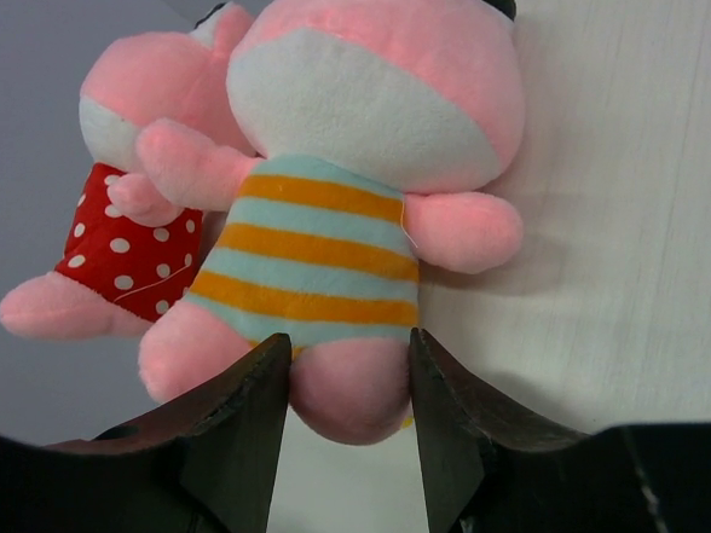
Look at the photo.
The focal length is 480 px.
pink striped toy visible? Answer in JSON.
Answer: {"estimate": true}
how far away is the spot at pixel (220, 103) from the camera in this shot
(in cm) Answer in JSON.
Answer: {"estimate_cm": 23.3}
